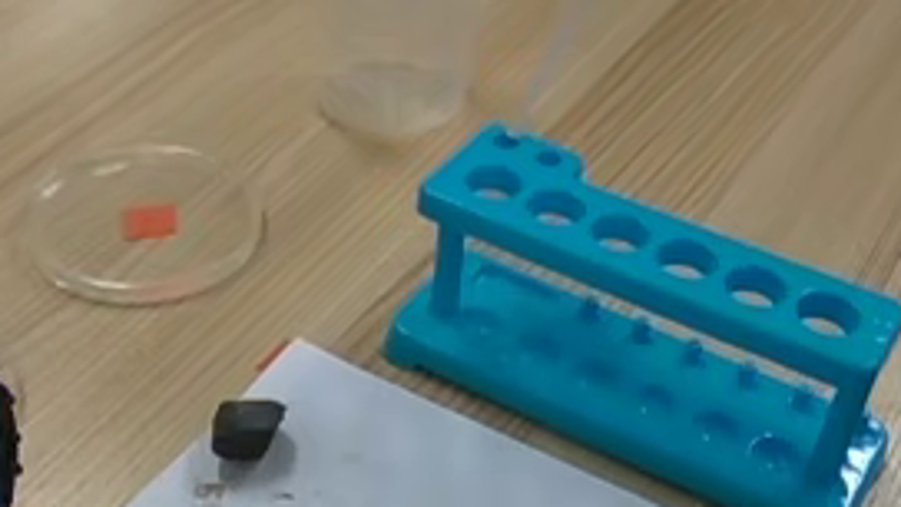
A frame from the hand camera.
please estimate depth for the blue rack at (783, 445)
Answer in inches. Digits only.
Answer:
16.5
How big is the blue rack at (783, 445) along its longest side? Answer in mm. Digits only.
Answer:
162
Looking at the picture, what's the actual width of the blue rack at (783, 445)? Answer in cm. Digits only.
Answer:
7.8
